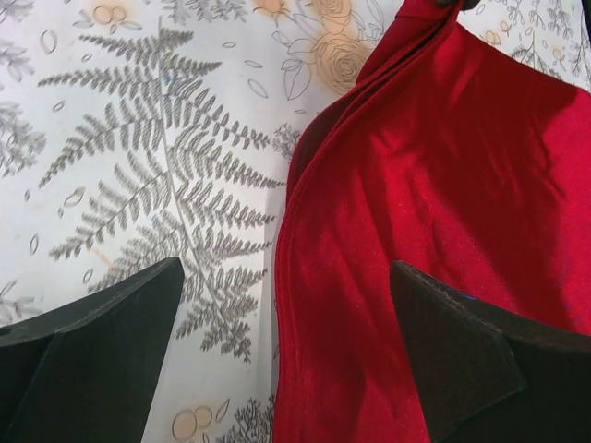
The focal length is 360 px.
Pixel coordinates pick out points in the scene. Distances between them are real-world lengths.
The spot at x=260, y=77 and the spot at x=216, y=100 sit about 27 mm from each other.
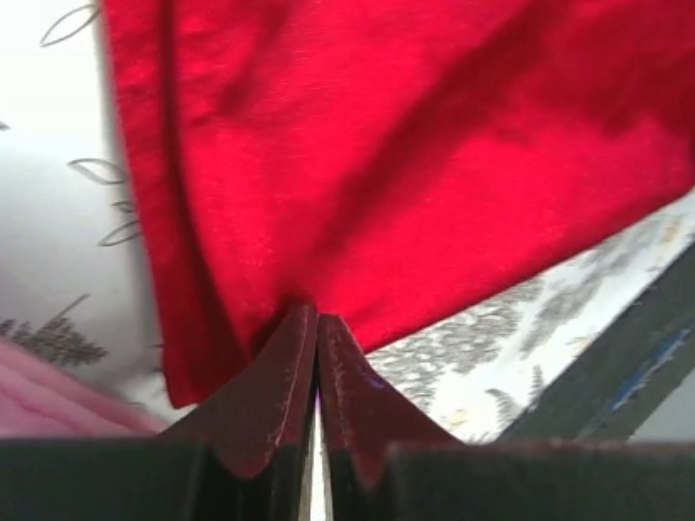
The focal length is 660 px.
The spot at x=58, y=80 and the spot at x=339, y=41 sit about 55 mm from each other.
